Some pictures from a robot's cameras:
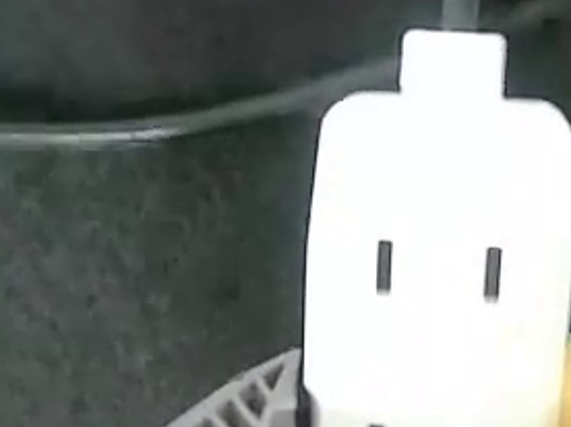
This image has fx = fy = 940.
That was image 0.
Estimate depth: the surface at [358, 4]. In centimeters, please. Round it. 11 cm.
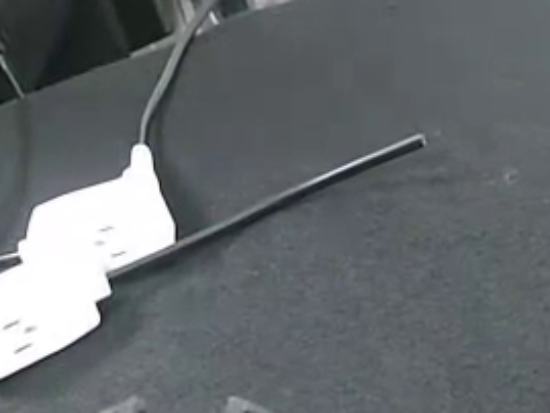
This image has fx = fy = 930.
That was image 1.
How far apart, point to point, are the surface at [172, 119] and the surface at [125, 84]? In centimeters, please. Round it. 4 cm.
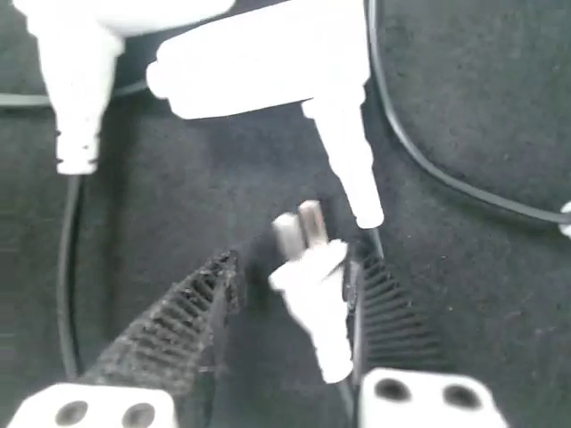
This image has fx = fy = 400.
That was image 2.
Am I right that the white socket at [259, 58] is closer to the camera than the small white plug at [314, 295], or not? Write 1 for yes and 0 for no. 1
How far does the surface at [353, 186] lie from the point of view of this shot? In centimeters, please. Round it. 11 cm.
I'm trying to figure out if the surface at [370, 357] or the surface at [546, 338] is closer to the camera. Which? The surface at [370, 357].
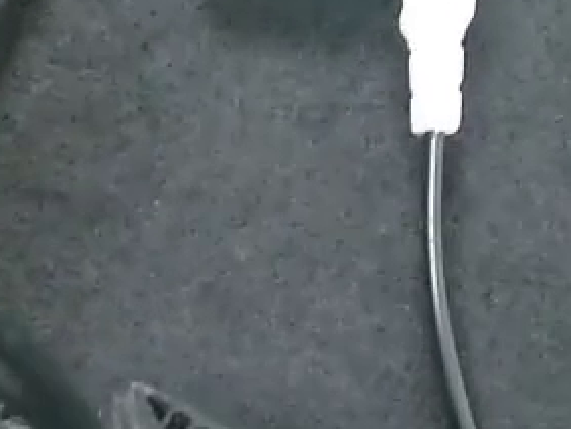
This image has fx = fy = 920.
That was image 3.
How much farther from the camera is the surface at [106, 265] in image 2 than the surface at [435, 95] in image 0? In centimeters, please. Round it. 3 cm.
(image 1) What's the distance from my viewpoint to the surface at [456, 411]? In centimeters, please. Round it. 26 cm.
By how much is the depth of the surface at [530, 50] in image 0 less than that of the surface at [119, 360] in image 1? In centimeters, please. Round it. 21 cm.
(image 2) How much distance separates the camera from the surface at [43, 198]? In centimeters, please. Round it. 13 cm.
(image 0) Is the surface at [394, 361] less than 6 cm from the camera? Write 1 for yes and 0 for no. 0
